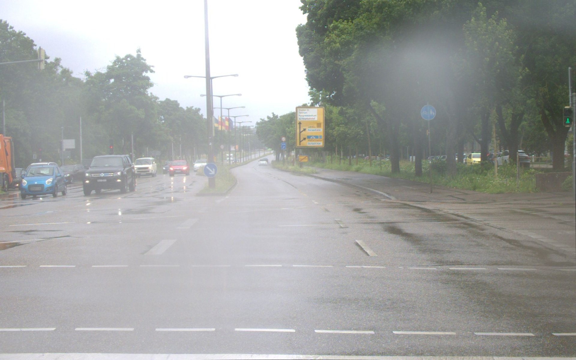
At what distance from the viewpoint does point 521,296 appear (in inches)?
462

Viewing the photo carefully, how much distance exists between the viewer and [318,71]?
67465 millimetres

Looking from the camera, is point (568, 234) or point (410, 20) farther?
point (410, 20)

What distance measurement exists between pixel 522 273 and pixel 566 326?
4.05 metres

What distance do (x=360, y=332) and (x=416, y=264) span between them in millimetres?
5518

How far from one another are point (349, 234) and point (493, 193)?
66.9 ft

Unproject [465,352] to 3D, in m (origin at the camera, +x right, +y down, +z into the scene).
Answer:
(1.42, 1.39, 8.17)

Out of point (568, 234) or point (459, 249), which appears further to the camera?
point (568, 234)

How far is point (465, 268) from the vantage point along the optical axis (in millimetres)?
14059

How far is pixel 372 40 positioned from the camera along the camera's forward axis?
47.8 meters

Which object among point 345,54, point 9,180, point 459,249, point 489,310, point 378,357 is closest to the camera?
point 378,357

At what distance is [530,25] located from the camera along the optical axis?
51.7 metres

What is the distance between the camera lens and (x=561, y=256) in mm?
15377

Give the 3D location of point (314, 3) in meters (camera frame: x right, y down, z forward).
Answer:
(1.89, -11.52, 68.92)

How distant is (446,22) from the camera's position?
4564cm

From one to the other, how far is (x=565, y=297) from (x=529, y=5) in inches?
1530

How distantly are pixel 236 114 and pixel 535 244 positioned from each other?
2522 cm

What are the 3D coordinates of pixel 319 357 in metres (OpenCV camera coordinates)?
(0.26, 1.39, 7.94)

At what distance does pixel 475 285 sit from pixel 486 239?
5.52m

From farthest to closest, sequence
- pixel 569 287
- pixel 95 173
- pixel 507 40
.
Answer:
pixel 95 173, pixel 507 40, pixel 569 287

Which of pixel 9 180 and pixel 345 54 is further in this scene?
pixel 345 54

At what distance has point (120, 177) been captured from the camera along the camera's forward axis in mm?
46866

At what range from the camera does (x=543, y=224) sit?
21.8 m
